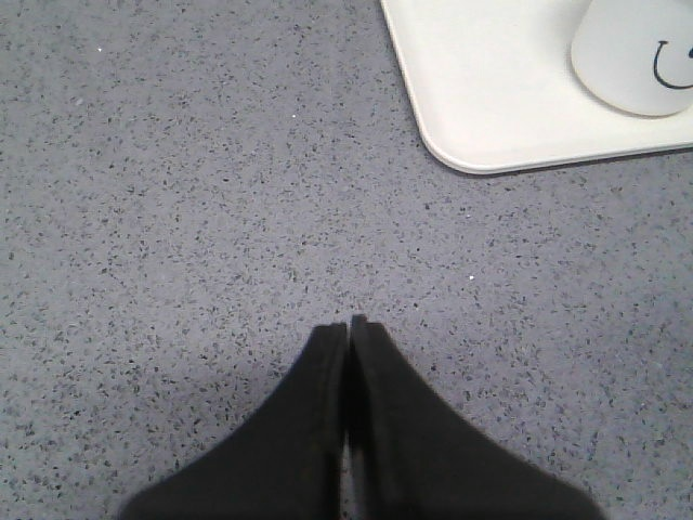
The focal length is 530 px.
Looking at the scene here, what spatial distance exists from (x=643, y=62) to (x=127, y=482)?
0.347m

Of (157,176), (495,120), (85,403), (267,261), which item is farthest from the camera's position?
(495,120)

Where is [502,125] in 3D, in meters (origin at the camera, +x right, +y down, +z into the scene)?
(0.096, -0.068, 0.328)

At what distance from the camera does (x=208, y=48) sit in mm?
344

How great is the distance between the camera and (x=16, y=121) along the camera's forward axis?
30.9 cm

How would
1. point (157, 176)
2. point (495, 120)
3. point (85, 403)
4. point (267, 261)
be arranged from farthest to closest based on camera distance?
point (495, 120)
point (157, 176)
point (267, 261)
point (85, 403)

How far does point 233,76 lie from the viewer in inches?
13.18

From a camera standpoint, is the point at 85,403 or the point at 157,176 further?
the point at 157,176

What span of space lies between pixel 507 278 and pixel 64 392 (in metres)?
0.221

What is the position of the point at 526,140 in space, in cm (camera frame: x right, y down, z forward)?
(10.9, -5.8, 32.3)

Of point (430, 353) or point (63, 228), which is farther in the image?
point (63, 228)

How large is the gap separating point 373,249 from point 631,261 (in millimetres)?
140

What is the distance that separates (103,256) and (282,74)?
0.155 metres

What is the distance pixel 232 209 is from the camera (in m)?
0.290

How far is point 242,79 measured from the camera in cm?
33.4

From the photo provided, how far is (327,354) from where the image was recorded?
9.8cm

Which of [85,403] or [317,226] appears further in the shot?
[317,226]

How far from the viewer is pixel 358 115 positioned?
326 mm

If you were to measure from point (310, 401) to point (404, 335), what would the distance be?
188mm

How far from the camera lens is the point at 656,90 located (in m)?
0.322

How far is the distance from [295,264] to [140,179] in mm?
101

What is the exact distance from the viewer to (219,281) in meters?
0.271

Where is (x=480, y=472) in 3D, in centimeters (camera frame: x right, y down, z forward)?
(1.5, 2.7, 6.1)
